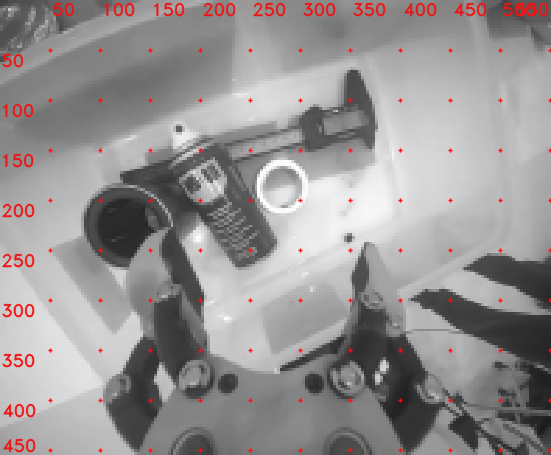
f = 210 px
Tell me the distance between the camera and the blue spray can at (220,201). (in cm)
13.2 cm.
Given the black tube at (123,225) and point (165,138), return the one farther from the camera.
Point (165,138).
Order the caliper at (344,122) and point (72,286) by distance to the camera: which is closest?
Point (72,286).
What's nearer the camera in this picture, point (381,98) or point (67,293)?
Point (67,293).
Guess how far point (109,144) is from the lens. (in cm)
16.1 cm.
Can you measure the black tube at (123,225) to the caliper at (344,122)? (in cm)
19.7 cm.
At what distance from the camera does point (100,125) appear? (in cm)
15.7 cm.
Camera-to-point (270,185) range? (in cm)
19.6 cm.
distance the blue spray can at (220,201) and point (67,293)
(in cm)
10.0 cm.
